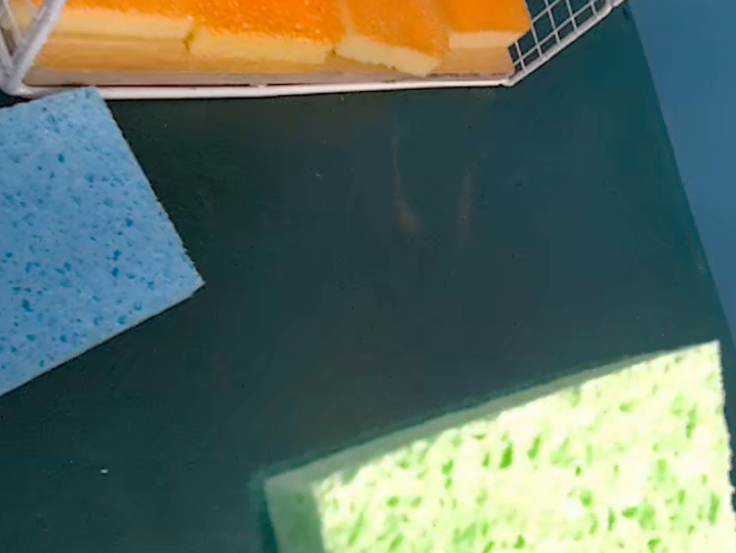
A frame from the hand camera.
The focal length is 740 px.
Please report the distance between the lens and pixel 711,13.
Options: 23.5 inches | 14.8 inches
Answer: 23.5 inches
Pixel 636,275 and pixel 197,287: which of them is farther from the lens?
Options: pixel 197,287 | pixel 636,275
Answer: pixel 636,275
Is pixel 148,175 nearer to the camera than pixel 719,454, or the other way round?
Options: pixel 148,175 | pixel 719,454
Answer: pixel 719,454
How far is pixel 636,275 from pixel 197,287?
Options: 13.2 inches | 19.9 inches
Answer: 13.2 inches
